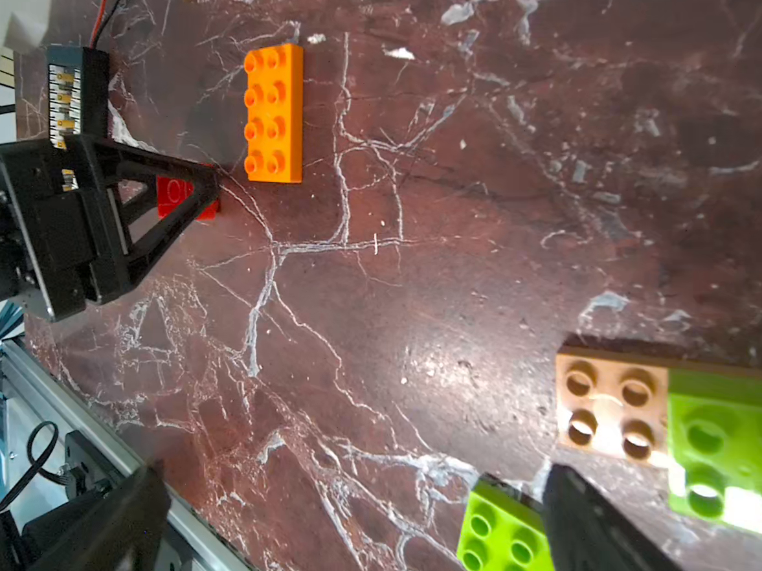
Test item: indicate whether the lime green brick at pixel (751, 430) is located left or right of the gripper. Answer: Right.
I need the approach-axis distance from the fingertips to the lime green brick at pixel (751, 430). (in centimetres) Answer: 1.6 centimeters.
